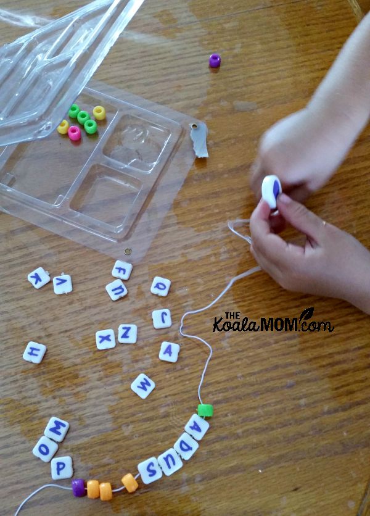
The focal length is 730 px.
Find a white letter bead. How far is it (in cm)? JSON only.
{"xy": [271, 190], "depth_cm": 41.4}
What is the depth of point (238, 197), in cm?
45.3
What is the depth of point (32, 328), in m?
0.422
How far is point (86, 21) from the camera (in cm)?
45.8
